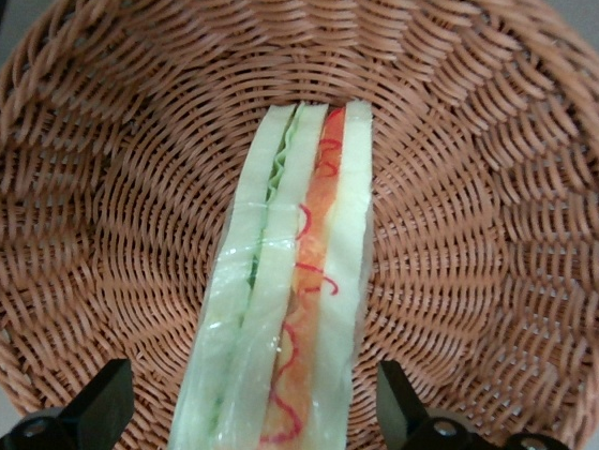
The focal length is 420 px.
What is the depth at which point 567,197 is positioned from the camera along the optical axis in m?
0.174

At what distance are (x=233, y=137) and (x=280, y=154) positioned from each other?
0.151 ft

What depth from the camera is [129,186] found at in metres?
0.210

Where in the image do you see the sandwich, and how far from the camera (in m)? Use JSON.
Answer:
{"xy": [288, 324], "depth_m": 0.125}

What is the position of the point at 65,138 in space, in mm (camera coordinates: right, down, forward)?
(-107, -40, 188)

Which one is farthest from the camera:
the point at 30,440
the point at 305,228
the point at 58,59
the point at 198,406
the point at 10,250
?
the point at 10,250

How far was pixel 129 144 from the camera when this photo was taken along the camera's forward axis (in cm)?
20.6

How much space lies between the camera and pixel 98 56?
0.561 ft

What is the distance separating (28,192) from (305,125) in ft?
0.429

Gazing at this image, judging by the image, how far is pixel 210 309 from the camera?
0.132 m

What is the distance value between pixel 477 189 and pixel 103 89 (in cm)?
17.9

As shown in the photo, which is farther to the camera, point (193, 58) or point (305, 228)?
point (193, 58)

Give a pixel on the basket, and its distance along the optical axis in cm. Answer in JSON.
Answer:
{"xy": [478, 238], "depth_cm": 20.4}

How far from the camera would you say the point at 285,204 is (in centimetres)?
14.7

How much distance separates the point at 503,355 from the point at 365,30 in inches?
6.72

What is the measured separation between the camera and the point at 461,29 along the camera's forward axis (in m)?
0.160

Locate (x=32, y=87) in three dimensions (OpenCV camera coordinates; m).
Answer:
(-0.106, -0.055, 0.163)

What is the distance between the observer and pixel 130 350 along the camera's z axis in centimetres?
23.5

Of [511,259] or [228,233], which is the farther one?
[511,259]
